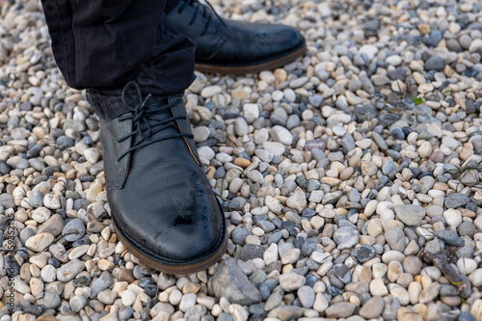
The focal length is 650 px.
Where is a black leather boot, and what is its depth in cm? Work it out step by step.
Location: (159, 186)
Opposite edges: (126, 86), (188, 271)
Size in the image = sqrt((188 - 126)**2 + (271 - 86)**2) = 195 px
True size ~ 19.4 cm
Distance from the camera = focal length * true size / size in the image = 650 * 19.4 / 195 = 64.7 cm
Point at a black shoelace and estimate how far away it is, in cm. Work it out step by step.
Location: (147, 120)
Opposite edges: (122, 95), (168, 139)
Size in the image = sqrt((168 - 122)**2 + (139 - 95)**2) = 64 px
True size ~ 6.5 cm
Distance from the camera = focal length * true size / size in the image = 650 * 6.5 / 64 = 66.0 cm
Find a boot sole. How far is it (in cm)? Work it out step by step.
Location: (177, 267)
Opposite edges: (120, 242), (220, 259)
Size in the image = sqrt((220 - 120)**2 + (259 - 242)**2) = 101 px
True size ~ 9.4 cm
Distance from the camera = focal length * true size / size in the image = 650 * 9.4 / 101 = 60.5 cm
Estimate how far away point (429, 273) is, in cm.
60.9
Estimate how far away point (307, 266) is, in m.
0.633
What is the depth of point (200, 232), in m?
0.610
